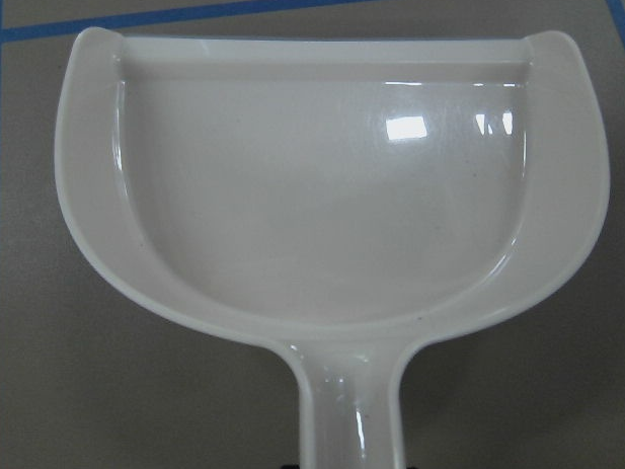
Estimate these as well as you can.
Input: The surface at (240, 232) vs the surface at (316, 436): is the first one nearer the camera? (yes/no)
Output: No
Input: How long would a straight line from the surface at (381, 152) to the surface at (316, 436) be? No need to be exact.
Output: 16 cm
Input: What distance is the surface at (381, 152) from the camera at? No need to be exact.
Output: 26 cm
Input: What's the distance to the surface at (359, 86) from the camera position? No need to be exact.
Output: 26 cm
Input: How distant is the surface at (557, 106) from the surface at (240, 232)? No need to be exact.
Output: 19 cm
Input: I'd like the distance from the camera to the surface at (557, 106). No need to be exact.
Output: 26 cm
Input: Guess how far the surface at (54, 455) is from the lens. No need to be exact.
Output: 23 cm
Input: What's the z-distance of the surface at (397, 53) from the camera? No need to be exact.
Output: 26 cm
